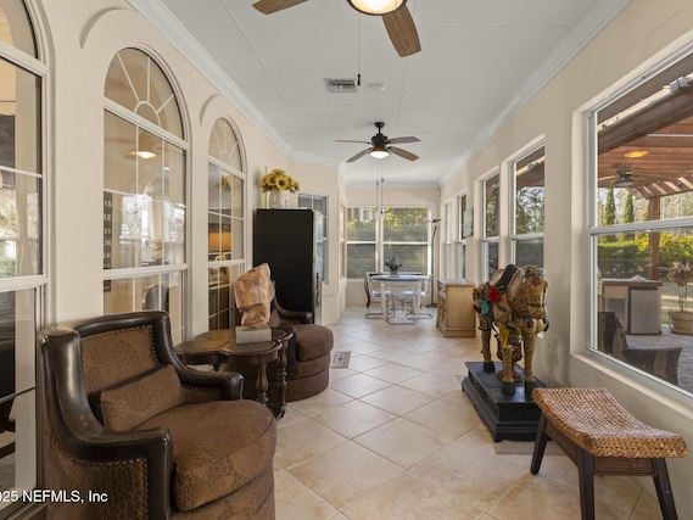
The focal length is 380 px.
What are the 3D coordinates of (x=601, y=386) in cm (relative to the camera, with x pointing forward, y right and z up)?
(238, 163, -81)

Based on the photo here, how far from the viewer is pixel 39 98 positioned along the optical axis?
1788mm

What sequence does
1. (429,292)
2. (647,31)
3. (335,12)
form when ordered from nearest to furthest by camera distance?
(647,31)
(335,12)
(429,292)

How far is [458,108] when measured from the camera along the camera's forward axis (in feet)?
13.4

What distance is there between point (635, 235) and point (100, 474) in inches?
113

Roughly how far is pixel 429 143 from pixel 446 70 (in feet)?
7.39

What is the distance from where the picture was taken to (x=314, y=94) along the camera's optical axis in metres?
3.78

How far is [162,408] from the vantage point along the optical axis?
1.91 metres

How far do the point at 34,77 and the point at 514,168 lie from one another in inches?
162

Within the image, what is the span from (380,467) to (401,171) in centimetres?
589

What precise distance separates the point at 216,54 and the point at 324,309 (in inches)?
164

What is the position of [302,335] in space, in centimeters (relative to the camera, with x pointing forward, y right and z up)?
(342, -38, -67)

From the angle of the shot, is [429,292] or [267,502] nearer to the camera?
[267,502]

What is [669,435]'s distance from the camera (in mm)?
1571

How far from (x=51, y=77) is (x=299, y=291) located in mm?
2910

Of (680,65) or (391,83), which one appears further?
(391,83)

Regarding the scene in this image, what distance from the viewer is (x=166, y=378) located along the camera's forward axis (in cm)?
200

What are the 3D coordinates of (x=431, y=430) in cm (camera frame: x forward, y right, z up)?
(270, 61, -121)

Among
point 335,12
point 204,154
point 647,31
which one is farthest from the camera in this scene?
point 204,154

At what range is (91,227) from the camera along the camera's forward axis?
2.03m

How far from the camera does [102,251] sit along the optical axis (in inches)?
84.8

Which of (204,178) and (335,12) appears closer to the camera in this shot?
(335,12)

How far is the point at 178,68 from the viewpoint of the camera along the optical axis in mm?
2849
